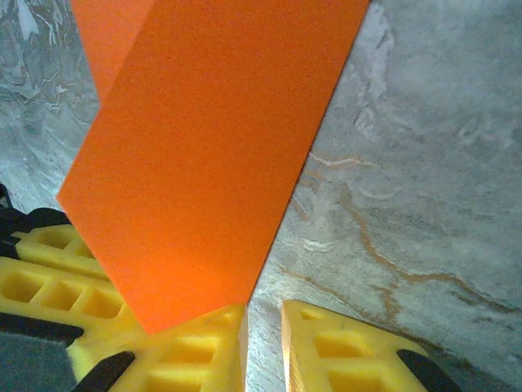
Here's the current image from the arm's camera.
pixel [239, 74] distance from lens:
7cm
the paper at [213, 147] distance from lens:
7cm
pixel [373, 307] distance from lens:
7cm
pixel [231, 16] distance from lens:
6cm
pixel [361, 59] distance from lens:
6cm
pixel [43, 352] distance from lens:
8cm
